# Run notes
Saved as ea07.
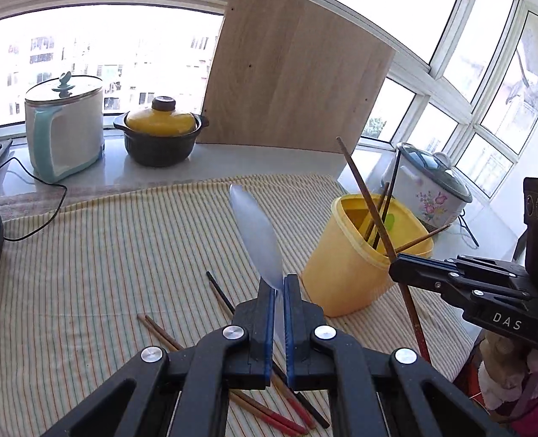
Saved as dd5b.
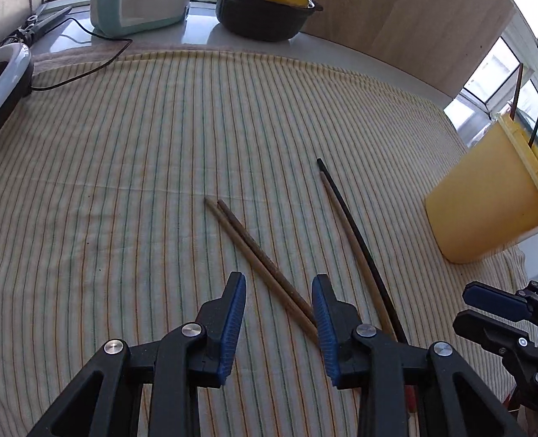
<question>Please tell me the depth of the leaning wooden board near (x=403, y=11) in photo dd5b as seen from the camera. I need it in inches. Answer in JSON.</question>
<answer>{"result_in": 14.9}</answer>
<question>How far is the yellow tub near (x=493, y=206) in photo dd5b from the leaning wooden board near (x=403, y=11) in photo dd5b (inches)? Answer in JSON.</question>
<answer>{"result_in": 19.7}</answer>
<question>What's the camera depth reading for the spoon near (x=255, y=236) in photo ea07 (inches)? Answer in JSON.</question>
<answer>{"result_in": 5.3}</answer>
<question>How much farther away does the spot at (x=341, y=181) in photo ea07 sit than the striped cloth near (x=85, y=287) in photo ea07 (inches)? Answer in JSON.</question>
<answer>{"result_in": 17.0}</answer>
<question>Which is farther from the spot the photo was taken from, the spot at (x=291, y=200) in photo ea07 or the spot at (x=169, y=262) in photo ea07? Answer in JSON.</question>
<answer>{"result": "spot at (x=291, y=200) in photo ea07"}</answer>
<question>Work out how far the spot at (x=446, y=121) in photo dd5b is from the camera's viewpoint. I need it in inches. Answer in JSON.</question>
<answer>{"result_in": 16.7}</answer>
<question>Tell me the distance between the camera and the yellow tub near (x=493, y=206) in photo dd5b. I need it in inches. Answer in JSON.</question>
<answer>{"result_in": 6.5}</answer>
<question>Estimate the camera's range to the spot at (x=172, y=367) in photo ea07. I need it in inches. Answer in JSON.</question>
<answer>{"result_in": 2.6}</answer>
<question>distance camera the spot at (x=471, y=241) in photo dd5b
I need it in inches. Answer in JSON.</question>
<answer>{"result_in": 7.8}</answer>
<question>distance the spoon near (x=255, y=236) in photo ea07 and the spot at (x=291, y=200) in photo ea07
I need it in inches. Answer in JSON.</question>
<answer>{"result_in": 15.8}</answer>
